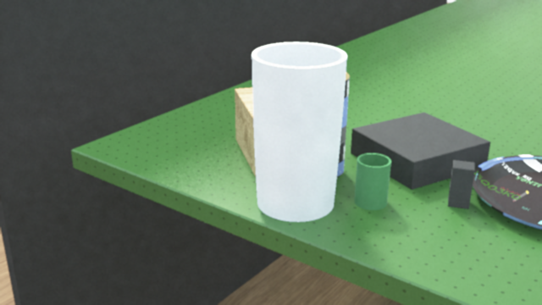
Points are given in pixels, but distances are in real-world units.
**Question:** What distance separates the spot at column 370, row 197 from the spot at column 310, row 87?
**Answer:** Approx. 0.164 m.

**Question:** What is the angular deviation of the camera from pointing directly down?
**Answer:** Approx. 66 degrees.

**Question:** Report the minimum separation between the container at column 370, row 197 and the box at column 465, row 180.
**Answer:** Approx. 0.070 m.

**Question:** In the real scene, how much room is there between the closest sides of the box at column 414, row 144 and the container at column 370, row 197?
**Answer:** Approx. 0.043 m.

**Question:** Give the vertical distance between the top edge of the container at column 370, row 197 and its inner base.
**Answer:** Approx. 0.052 m.

